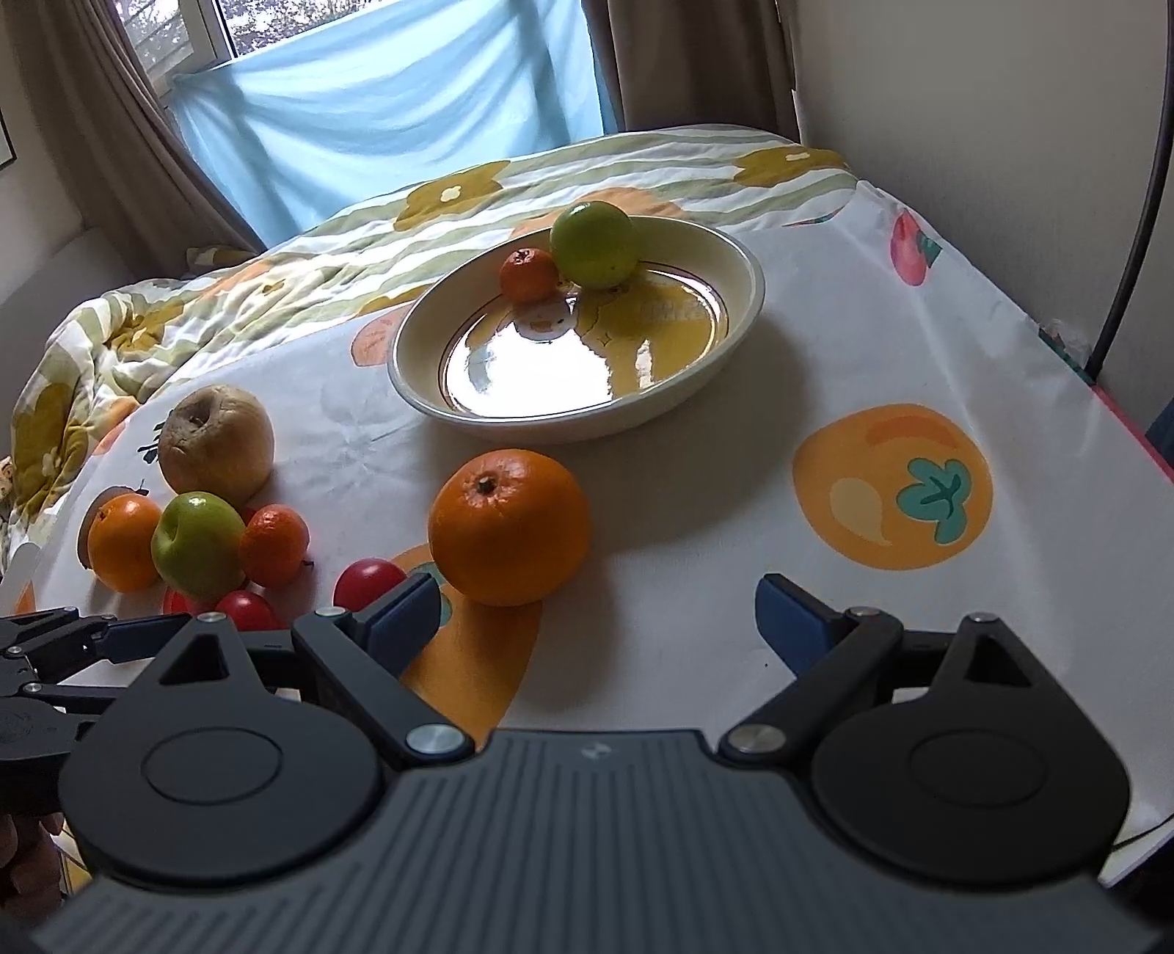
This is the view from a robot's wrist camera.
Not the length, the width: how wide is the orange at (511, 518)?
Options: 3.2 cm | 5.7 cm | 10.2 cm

5.7 cm

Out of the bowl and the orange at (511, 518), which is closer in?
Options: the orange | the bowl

the orange

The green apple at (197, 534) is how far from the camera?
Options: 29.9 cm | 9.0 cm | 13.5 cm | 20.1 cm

20.1 cm

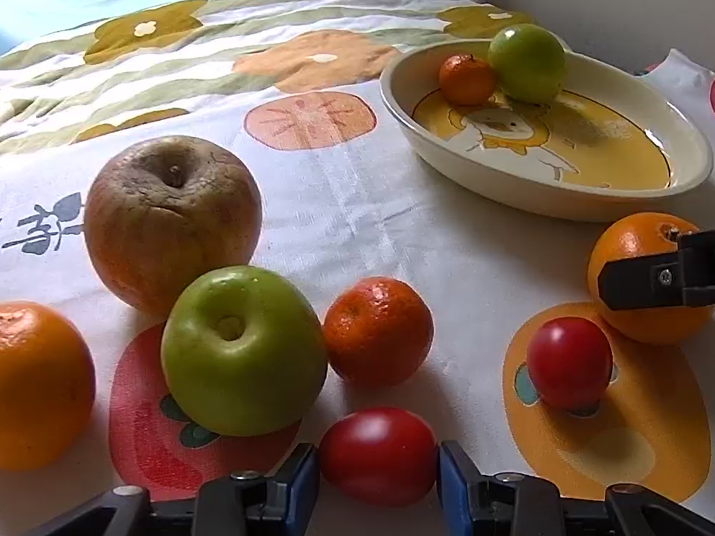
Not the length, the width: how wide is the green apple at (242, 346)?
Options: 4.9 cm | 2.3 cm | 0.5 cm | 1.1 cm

4.9 cm

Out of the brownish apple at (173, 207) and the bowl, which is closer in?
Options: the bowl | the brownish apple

the brownish apple

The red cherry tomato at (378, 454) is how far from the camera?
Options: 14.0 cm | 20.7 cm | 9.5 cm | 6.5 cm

14.0 cm

